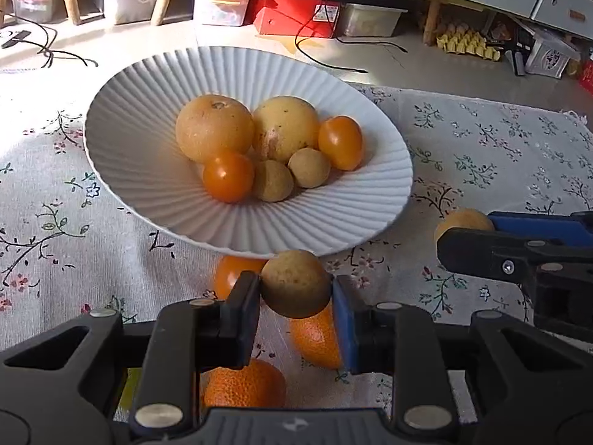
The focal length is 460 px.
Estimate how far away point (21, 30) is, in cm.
97.0
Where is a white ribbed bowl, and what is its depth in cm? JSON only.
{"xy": [130, 128], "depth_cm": 27.3}
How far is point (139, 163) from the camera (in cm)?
25.6
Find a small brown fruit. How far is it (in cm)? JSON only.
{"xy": [296, 289], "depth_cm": 14.5}
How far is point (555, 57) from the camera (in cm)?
153.0
